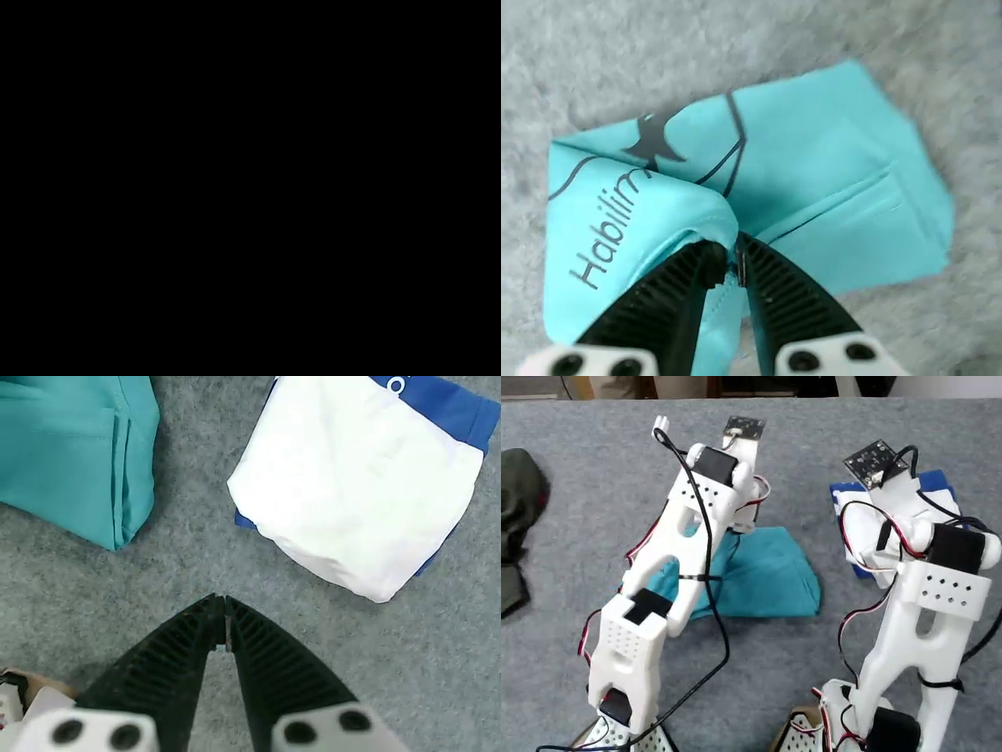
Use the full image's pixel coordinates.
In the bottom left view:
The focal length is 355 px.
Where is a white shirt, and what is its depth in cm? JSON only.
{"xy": [361, 493], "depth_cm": 24.5}
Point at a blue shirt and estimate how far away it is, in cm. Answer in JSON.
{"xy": [442, 406], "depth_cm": 27.0}
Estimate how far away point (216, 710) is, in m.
0.295
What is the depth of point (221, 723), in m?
0.298
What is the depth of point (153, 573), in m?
0.261
